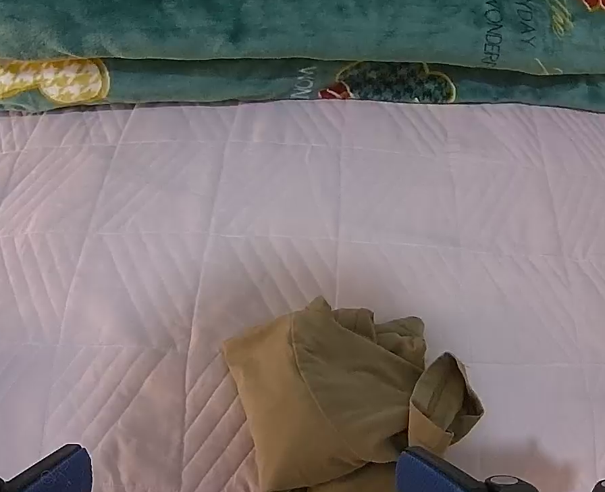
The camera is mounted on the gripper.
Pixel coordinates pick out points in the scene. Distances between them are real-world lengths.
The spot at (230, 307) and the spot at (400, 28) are 0.32 m apart.
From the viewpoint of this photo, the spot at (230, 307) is 0.48 m away.
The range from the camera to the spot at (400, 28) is 0.45 m.
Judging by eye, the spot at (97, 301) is 0.47 m from the camera.
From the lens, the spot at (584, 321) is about 0.50 m away.
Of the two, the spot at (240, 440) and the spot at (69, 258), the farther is the spot at (69, 258).
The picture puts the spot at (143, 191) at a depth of 0.54 m.
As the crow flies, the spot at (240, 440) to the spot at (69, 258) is 0.26 m.
